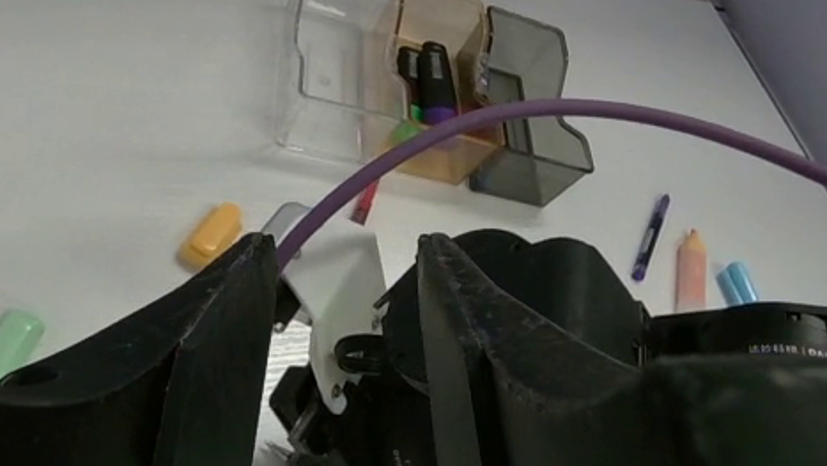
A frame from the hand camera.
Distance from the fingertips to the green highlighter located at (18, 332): 28.2 cm.
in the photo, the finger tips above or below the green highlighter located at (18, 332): Above.
